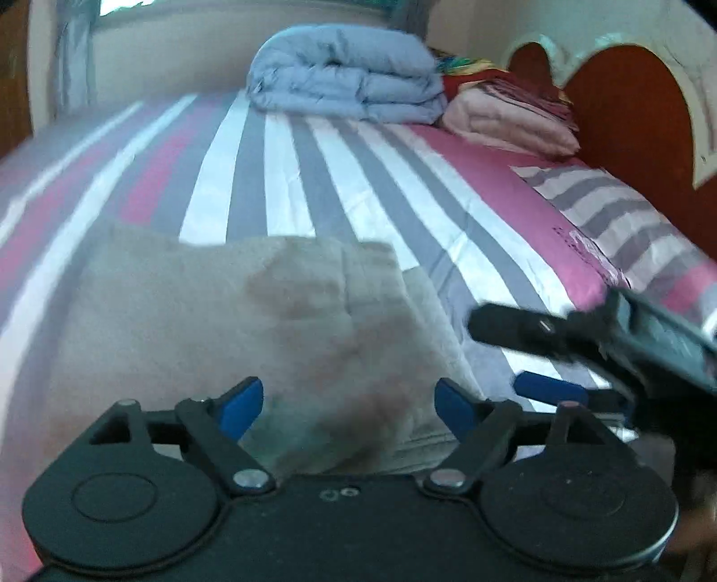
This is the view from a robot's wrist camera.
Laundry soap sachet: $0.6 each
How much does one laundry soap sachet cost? $0.6
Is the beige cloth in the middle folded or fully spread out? The beige cloth is folded.
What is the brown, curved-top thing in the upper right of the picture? A headboard
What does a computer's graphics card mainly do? It processes and produces the images shown on the screen.
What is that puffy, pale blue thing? It looks like a thick quilt or comforter.
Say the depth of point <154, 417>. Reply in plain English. Looks like 3.2 inches.
